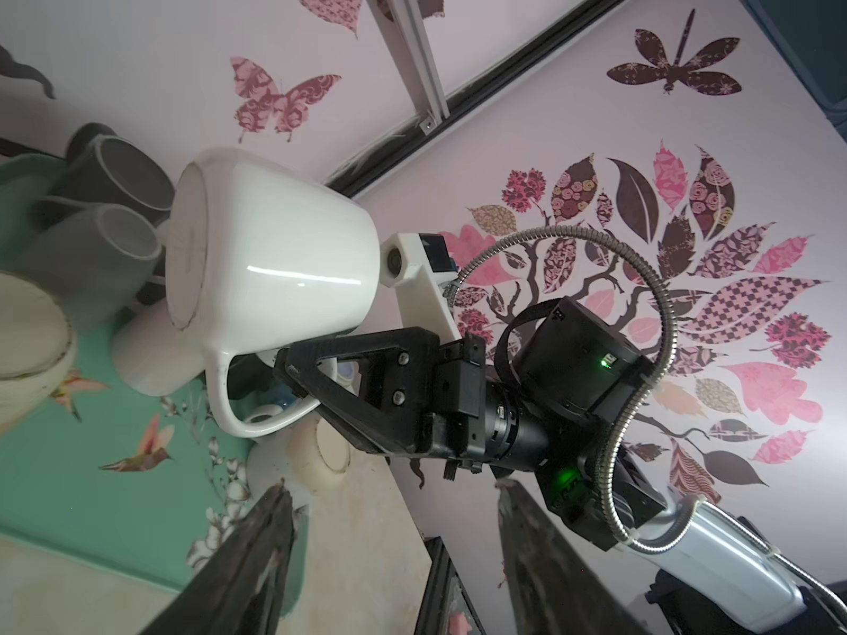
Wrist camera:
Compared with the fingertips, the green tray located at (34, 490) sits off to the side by 252 millimetres left.
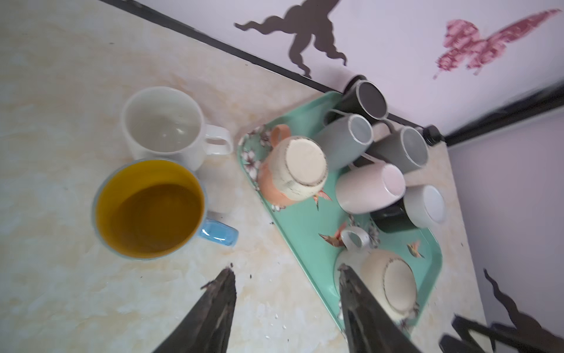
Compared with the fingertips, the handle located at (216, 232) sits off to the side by 67 millimetres left.
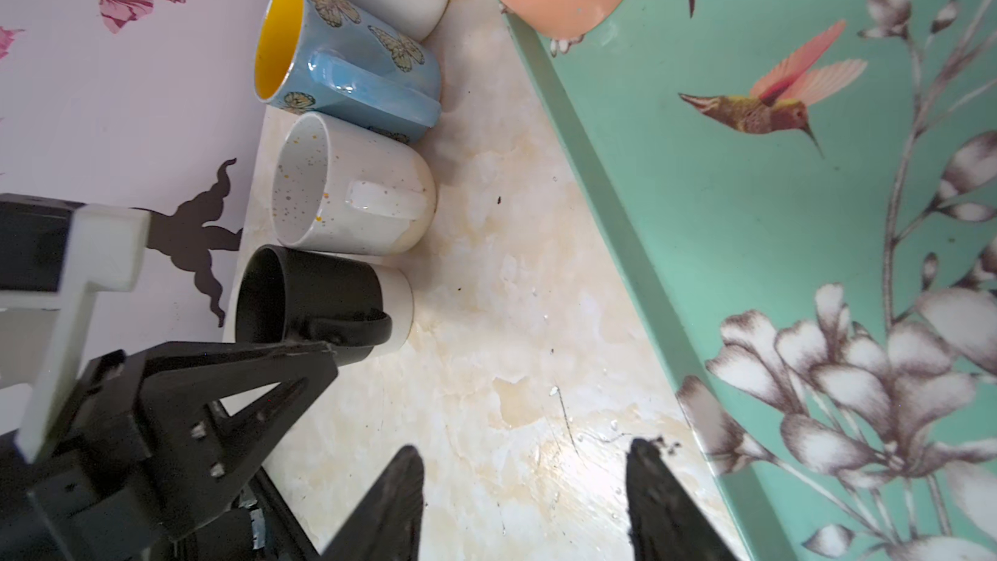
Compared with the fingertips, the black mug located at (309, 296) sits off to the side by 133 millimetres left.
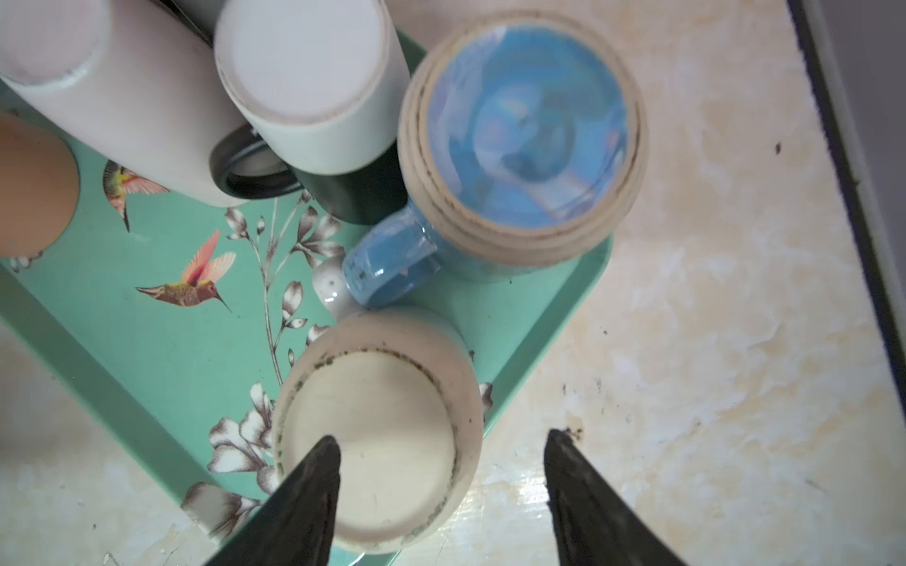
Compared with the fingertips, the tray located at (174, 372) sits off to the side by 179 millimetres left.
